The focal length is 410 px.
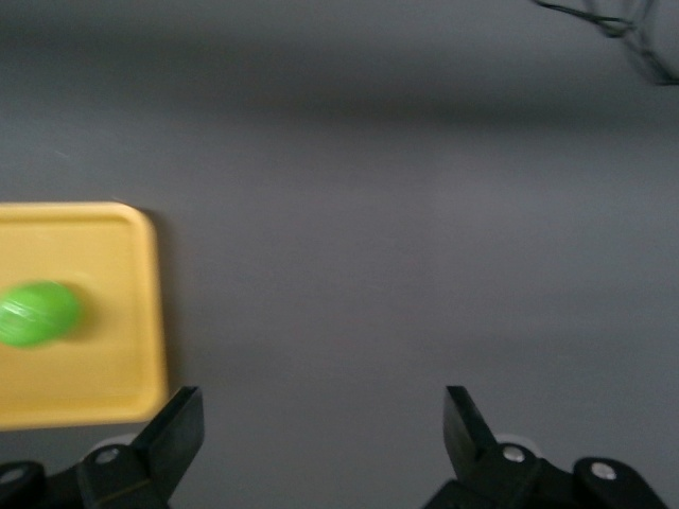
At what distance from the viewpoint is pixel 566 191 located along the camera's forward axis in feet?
1.789

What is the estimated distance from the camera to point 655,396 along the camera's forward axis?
0.601 meters

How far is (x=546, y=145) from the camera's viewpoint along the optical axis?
53.4 centimetres

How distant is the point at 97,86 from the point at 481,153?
0.471 meters

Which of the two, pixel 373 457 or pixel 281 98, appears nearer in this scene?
pixel 281 98

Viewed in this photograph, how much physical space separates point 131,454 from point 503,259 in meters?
0.521

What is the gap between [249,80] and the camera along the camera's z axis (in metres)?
0.488

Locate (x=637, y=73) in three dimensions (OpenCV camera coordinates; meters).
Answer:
(0.386, -0.239, 0.533)

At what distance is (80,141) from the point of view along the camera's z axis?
0.479m

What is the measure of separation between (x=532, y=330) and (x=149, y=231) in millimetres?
517

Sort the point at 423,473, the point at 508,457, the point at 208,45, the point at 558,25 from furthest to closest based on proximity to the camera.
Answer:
the point at 423,473, the point at 558,25, the point at 208,45, the point at 508,457

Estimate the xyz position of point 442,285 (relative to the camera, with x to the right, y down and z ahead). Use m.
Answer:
(0.134, 0.039, 0.545)

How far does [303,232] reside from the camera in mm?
518

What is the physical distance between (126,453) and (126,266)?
44.8cm

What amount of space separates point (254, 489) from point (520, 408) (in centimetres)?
38.9

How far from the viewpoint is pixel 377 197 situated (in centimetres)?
52.1

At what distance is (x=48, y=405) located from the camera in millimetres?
512

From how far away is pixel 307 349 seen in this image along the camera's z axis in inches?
21.21

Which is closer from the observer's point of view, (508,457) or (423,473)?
(508,457)

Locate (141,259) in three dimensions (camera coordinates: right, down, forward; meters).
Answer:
(-0.243, 0.004, 0.494)

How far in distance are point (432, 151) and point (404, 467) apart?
1.430 ft

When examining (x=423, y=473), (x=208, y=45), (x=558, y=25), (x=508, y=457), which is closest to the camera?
(x=508, y=457)

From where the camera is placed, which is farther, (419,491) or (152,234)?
(419,491)
